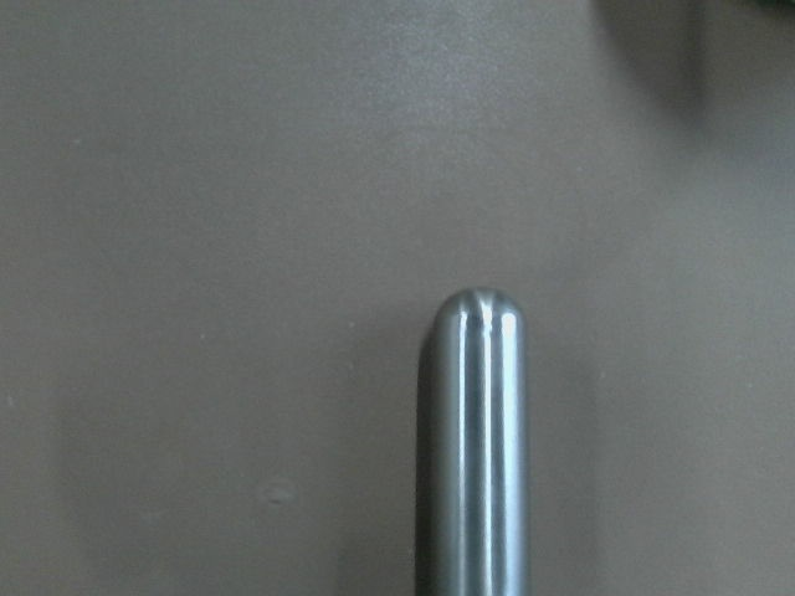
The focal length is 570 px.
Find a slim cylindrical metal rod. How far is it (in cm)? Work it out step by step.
Position in the image: (478, 553)
Opposite edges: (427, 442), (527, 442)
Size in pixels = 527 - 427 = 100 px
Physical size ≈ 2.5 cm
Depth = focal length * physical size / size in pixels = 570 * 2.5 / 100 = 14.2 cm
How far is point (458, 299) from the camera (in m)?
0.15
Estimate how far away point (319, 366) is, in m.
0.16
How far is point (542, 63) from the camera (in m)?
0.17
